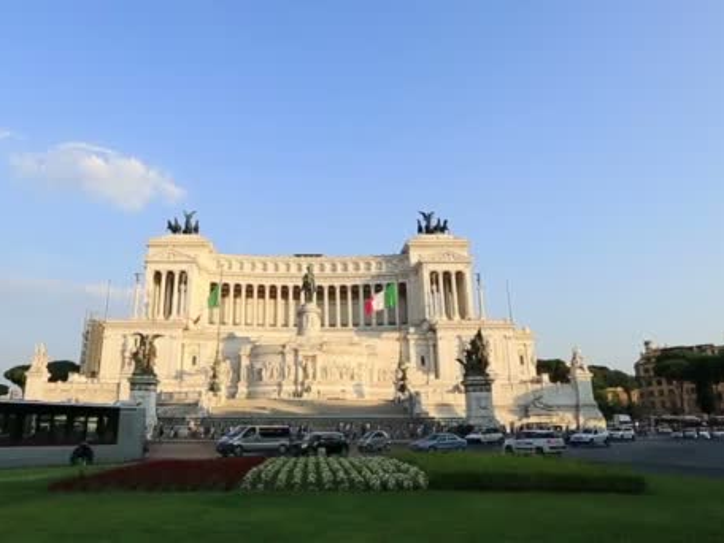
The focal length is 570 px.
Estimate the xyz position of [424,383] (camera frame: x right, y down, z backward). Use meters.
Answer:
(6.40, 11.44, -58.02)

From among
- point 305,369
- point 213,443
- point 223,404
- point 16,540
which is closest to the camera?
point 16,540

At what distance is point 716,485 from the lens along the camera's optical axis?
14.2 m

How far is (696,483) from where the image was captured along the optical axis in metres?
14.6

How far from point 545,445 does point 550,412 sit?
2852 cm

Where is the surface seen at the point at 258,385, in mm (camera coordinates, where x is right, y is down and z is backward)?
(-10988, 12069, -60854)

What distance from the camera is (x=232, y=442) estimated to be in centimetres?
2570

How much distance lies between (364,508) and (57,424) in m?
17.2

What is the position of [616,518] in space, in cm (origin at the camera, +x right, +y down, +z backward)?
(429, 416, -949)

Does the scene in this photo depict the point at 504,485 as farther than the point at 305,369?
No

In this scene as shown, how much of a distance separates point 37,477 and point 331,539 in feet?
39.9

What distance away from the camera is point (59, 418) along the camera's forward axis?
2284 centimetres

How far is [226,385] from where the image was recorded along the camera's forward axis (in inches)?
2388

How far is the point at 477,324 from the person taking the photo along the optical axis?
74.5 m

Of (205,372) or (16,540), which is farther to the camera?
(205,372)

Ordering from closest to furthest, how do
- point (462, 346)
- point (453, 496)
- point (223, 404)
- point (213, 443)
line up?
point (453, 496) → point (213, 443) → point (223, 404) → point (462, 346)

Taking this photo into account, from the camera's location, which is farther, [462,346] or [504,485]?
[462,346]

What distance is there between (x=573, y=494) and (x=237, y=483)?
302 inches

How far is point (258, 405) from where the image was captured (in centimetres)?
4863

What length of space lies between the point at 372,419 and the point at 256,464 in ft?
91.4

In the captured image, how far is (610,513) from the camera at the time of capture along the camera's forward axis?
9994 mm

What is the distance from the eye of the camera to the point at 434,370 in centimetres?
7301

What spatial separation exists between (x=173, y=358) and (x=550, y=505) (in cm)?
6539
